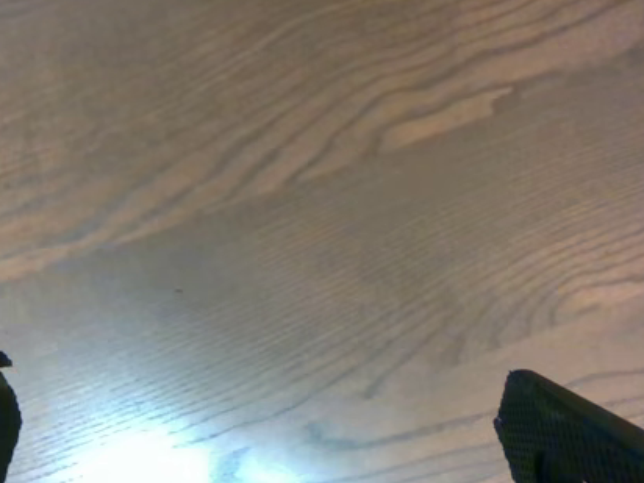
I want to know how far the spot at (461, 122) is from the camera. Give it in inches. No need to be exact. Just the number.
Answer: 17
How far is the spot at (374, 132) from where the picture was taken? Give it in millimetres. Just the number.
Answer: 407
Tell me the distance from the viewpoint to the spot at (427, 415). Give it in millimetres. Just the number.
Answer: 422
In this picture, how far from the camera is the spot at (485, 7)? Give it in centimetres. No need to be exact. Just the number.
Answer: 42
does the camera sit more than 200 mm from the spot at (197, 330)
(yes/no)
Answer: yes
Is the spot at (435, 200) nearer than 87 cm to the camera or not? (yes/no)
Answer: yes
